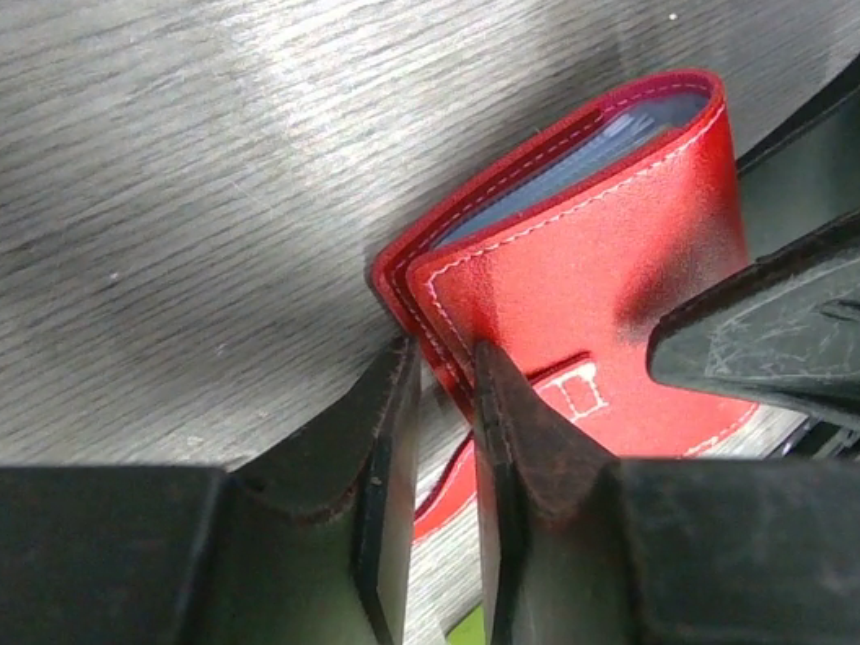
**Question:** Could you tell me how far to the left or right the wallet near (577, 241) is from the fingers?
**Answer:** Approximately 0.027 m right.

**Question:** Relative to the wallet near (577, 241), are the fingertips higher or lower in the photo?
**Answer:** The fingertips are lower in the photo.

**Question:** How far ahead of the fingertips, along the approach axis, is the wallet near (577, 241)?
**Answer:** 0.010 m more.

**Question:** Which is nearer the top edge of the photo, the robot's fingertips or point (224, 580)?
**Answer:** The robot's fingertips are nearer the top of the photo than point (224, 580).

